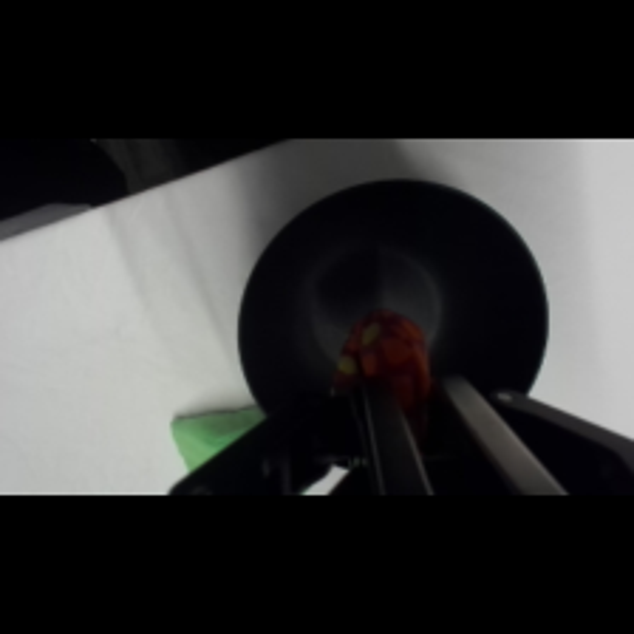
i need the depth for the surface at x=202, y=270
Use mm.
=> 247 mm.
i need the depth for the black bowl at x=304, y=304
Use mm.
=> 247 mm.
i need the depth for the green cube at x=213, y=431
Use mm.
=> 250 mm.
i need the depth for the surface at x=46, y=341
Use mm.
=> 261 mm.
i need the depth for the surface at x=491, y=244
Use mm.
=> 200 mm.
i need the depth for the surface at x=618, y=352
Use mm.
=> 257 mm.
